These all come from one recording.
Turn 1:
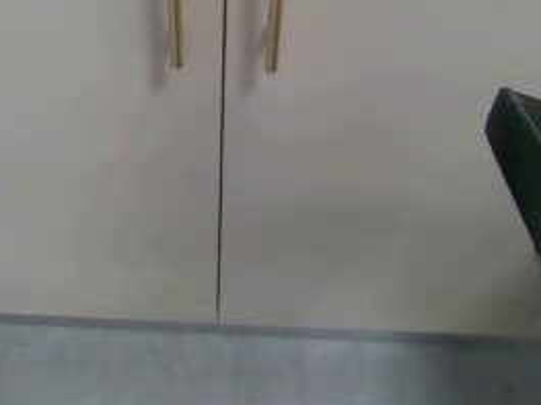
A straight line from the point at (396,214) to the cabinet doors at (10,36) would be 18.1 inches long.
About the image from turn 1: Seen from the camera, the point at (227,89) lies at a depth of 24.9 inches.
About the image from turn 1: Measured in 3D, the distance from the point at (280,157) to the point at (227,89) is 4.2 inches.
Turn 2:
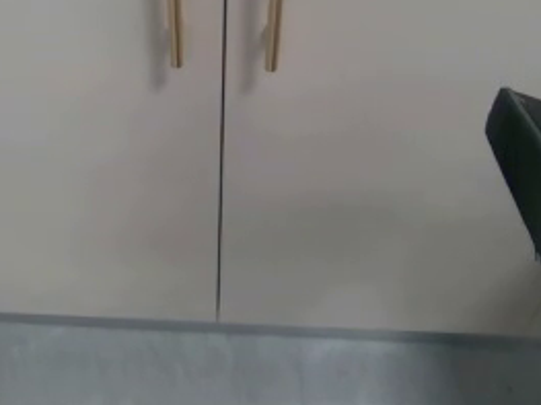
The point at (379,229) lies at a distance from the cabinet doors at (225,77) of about 11.3 inches.
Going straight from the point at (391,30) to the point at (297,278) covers 15.4 inches.
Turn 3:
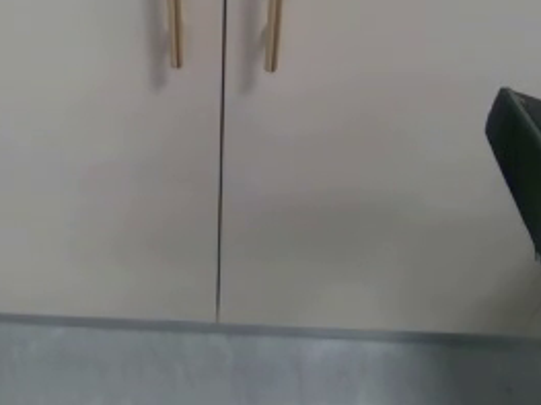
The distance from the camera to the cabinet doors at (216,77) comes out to 24.5 inches.
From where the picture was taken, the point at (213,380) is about 40.1 inches away.
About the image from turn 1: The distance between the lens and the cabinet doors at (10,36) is 22.5 inches.
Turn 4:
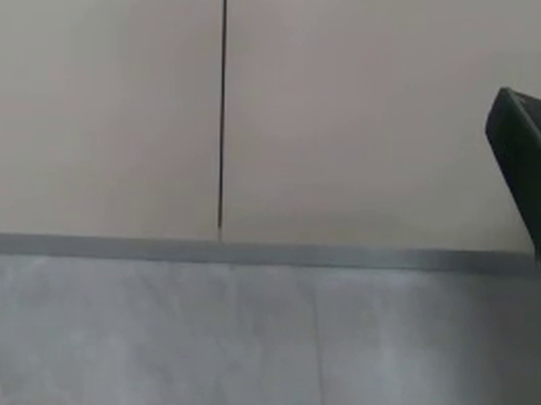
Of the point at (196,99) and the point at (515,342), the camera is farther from the point at (515,342).
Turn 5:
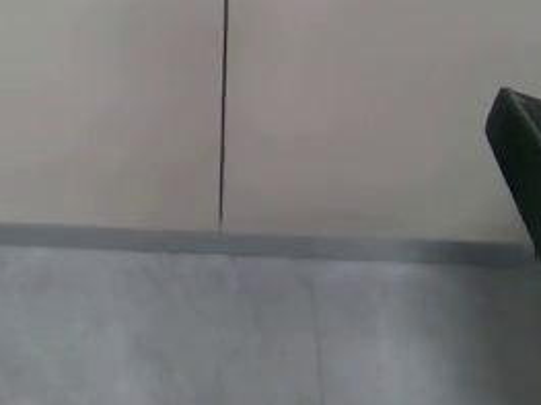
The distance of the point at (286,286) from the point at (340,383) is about 5.8 inches.
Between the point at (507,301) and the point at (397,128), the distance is 13.7 inches.
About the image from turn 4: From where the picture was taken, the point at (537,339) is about 35.0 inches away.
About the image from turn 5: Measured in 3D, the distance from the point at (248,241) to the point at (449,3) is 17.5 inches.
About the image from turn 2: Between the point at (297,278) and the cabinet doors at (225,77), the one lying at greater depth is the point at (297,278).
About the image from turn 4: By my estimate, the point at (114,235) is 31.5 inches from the camera.
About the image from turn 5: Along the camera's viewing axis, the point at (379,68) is 25.4 inches out.
